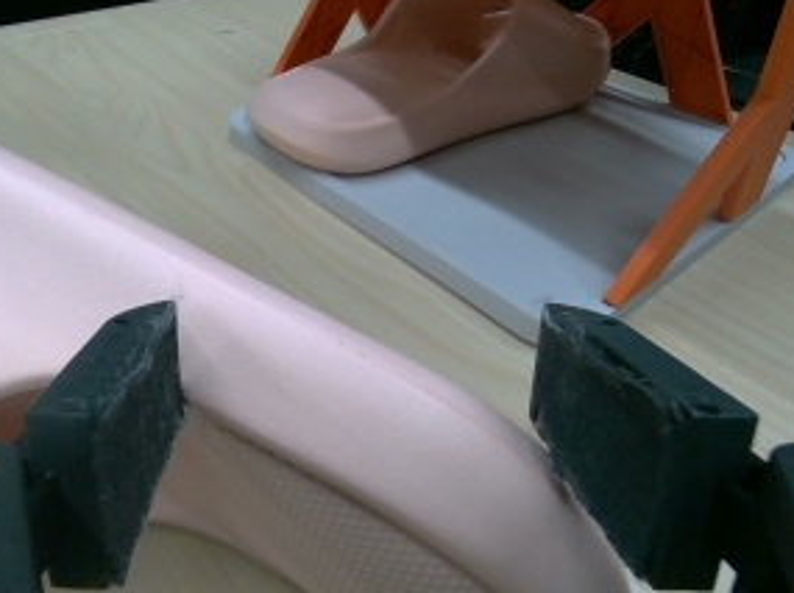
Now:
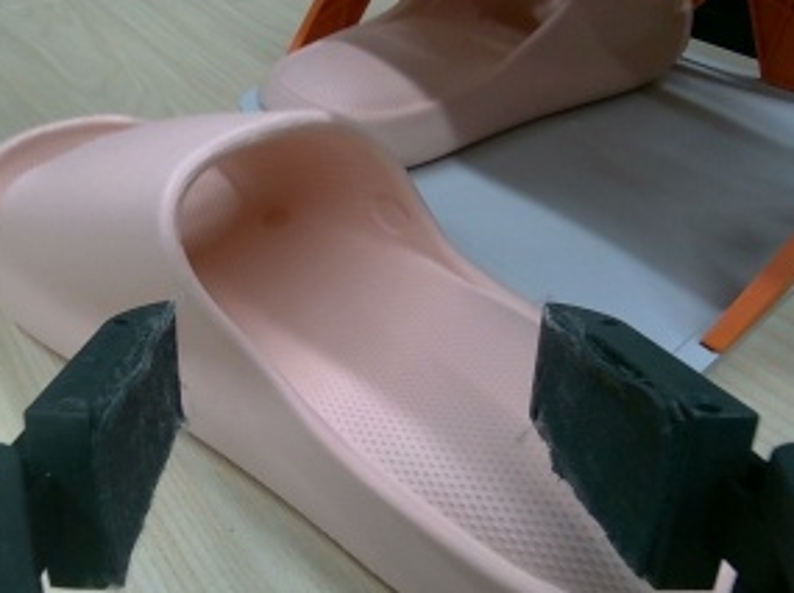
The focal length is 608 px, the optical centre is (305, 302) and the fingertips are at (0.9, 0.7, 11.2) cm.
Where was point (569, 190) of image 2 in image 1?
[506, 190]
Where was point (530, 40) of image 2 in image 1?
[474, 67]
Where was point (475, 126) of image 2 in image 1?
[428, 138]
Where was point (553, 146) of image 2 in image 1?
[494, 155]
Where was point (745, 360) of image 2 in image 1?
[641, 317]
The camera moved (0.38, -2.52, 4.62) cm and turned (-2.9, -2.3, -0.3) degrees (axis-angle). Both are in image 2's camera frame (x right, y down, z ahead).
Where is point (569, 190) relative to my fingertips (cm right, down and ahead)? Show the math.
Same point in image 1: (506, 190)
Lens distortion: small
Without the rotation = (506, 190) rotated by (2.9, 2.3, 0.3) degrees = (536, 157)
Shift in x = 536 - 569 = -33 px
Pixels from centre = 536 - 305 = 231 px
Depth = (focal length × move right - pixels from centre × move ahead) / shift = (608 × 0.38 - 231 × 4.62) / (-33) = (231.04 - 1067.22) / (-33) = -836.18 / (-33) = 25.3 cm
Right of the camera = (x - centre x) × depth / focal length = (569 - 305) × 25.3 / 608 = 11.0 cm
Down from the camera = (y - centre y) × depth / focal length = (190 - 302) × 25.3 / 608 = -4.7 cm
From the fingertips = (right, down, depth) - fingertips = (11.0, -4.7, 25.3) - (0.9, 0.7, 11.2) = (10.1, -5.4, 14.1) cm
Between the fingers? no
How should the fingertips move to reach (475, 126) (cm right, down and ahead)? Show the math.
Same point in image 1: (428, 138)
Lens distortion: small
Without the rotation = (428, 138) rotated by (2.9, 2.3, 0.3) degrees = (457, 104)
Shift in y = 104 - 126 = -22 px
Pixels from centre = 104 - 302 = -198 px
Depth = (focal length × move down - pixels from centre × move ahead) / shift = (608 × (-2.52) - (-198) × 4.62) / (-22) = (-1532.16 - (-914.76)) / (-22) = -617.4 / (-22) = 28.1 cm
Right of the camera = (x - centre x) × depth / focal length = (475 - 305) × 28.1 / 608 = 7.9 cm
Down from the camera = (y - centre y) × depth / focal length = (126 - 302) × 28.1 / 608 = -8.1 cm
From the fingertips = (right, down, depth) - fingertips = (7.9, -8.1, 28.1) - (0.9, 0.7, 11.2) = (7.0, -8.8, 16.9) cm
Between the fingers? no
